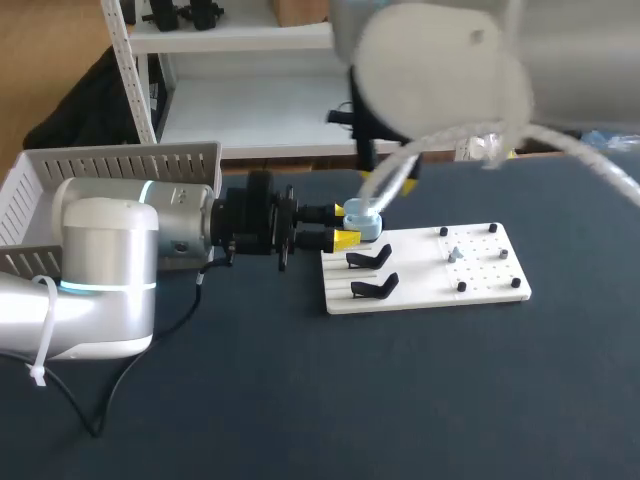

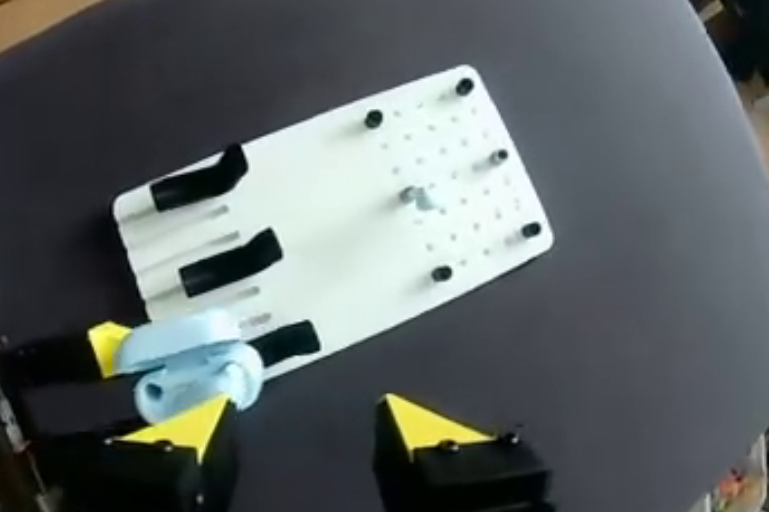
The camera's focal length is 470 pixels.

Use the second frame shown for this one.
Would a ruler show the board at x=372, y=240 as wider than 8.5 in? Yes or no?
no
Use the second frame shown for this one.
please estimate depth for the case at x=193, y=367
about 6.6 in
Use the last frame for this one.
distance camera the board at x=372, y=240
about 12.9 in
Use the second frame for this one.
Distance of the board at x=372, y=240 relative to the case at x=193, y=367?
about 7.4 in
